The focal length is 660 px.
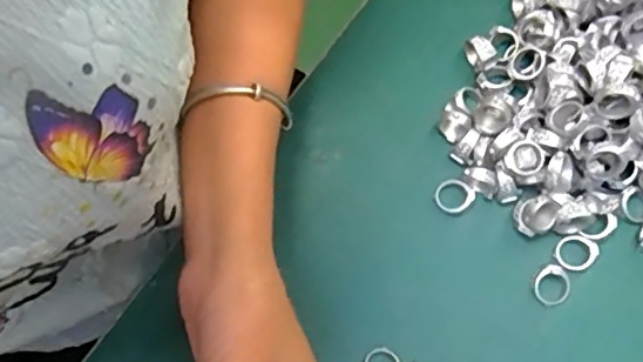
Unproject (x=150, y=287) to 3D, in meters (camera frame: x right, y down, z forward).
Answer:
(-0.100, 0.062, 0.386)

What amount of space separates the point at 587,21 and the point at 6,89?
0.34m

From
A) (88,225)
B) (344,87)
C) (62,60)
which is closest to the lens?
(62,60)

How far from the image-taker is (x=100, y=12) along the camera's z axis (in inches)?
8.84

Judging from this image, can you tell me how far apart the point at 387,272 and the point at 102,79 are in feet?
0.72

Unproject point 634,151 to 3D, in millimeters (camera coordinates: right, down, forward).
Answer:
(179, -17, 377)

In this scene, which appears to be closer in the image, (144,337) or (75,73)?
(75,73)

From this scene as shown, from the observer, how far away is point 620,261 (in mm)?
387

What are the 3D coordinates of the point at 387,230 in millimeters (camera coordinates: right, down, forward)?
(40, 30, 398)

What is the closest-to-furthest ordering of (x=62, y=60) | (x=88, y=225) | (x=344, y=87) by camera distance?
(x=62, y=60)
(x=88, y=225)
(x=344, y=87)

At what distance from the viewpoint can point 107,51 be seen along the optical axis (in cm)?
22.8

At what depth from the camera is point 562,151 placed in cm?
37.7

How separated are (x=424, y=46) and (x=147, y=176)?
9.01 inches

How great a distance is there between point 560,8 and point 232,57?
0.693ft

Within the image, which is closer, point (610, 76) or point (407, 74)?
point (610, 76)

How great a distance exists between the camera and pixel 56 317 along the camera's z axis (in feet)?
1.10

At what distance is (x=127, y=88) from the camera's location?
0.779 feet

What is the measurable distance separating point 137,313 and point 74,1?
215 millimetres

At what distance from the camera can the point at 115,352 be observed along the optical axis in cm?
37.8

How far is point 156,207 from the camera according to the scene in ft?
0.99

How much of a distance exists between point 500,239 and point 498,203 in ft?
0.07

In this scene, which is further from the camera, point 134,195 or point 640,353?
point 640,353

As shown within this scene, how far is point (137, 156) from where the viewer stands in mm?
258
